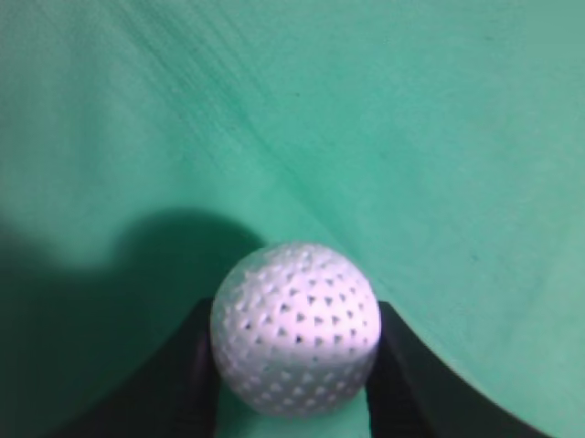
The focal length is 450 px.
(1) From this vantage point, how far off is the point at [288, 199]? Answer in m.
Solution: 0.153
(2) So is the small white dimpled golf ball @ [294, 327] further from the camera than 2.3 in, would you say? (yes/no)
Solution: yes
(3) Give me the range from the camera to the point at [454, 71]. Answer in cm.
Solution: 14.9
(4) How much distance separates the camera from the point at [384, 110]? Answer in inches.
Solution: 5.9
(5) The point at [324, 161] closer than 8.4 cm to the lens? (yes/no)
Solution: no
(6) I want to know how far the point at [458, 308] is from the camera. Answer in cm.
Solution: 14.7
